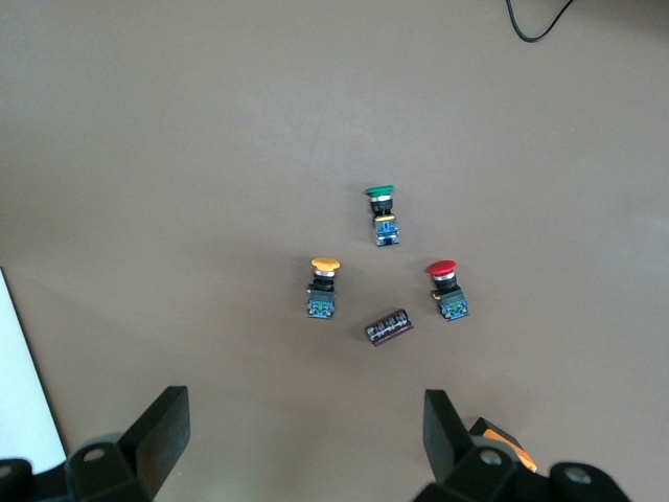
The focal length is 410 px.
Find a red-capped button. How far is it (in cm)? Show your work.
Location: (444, 267)
Edges: (428, 271), (456, 265)
Apparent size = √((456 − 428)² + (271 − 265)²) = 29 px
Real size ≈ 3.9 cm
Depth = focal length × real size ÷ apparent size = 410 × 3.9 ÷ 29 = 55.1 cm
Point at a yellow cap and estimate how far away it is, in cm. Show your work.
Location: (324, 264)
Edges: (312, 264), (340, 264)
Apparent size = 340 − 312 = 28 px
Real size ≈ 3.8 cm
Depth = focal length × real size ÷ apparent size = 410 × 3.8 ÷ 28 = 55.6 cm
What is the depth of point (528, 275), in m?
0.575
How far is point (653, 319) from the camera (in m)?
0.584
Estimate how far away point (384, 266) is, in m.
0.574
